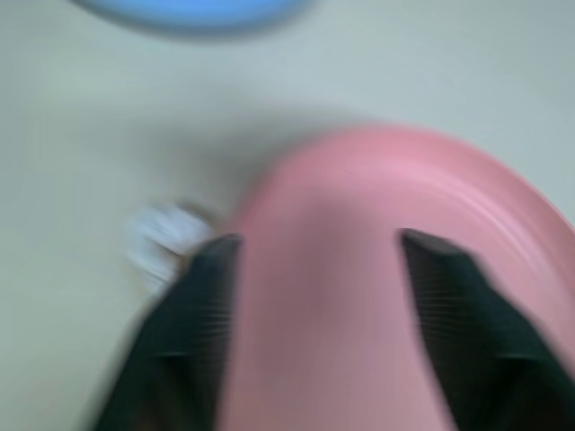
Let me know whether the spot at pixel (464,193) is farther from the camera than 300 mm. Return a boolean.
False

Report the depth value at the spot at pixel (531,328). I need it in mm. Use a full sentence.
Seen from the camera, the spot at pixel (531,328) lies at a depth of 64 mm.

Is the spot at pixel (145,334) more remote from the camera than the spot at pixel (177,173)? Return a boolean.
False

